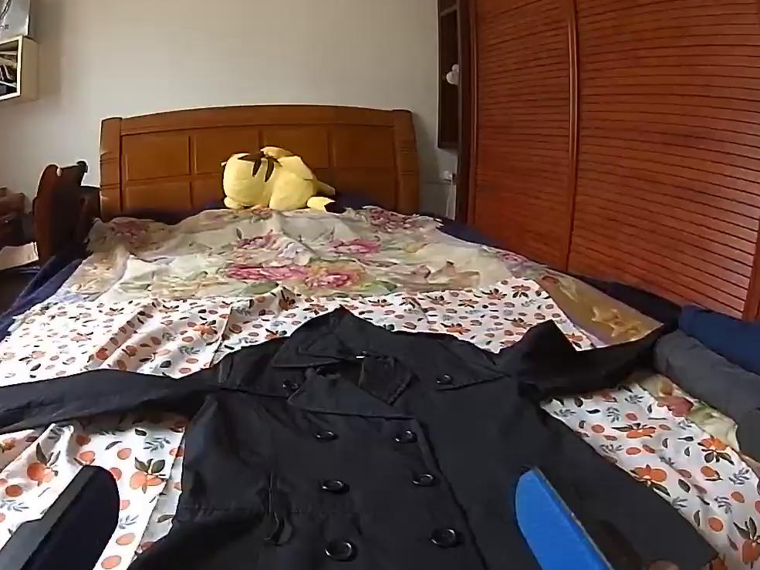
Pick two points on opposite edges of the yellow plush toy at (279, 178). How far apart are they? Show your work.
True span ≈ 35.2 cm
Opposite edges: (223, 178), (315, 178)
Apparent span = 315 - 223 = 92 px
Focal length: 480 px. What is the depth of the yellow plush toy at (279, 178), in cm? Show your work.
Depth = focal length × true span / apparent span = 480 × 35.2 / 92 = 183.7 cm
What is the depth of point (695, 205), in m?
0.75
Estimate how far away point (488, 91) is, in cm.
154.9
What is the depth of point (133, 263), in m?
1.26
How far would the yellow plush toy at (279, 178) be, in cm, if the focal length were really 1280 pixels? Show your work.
Depth = focal length × true span / apparent span = 1280 × 35.2 / 92 = 489.7 cm
